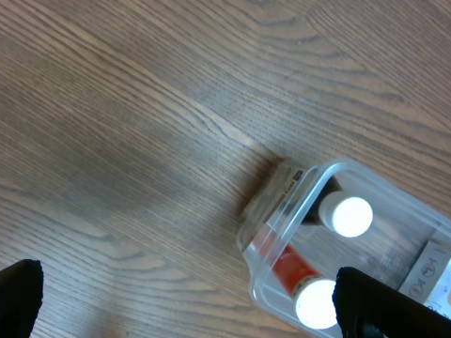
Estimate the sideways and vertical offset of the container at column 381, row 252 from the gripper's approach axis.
Right: 0.22 meters, down: 0.17 meters.
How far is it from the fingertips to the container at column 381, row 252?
0.35 meters.
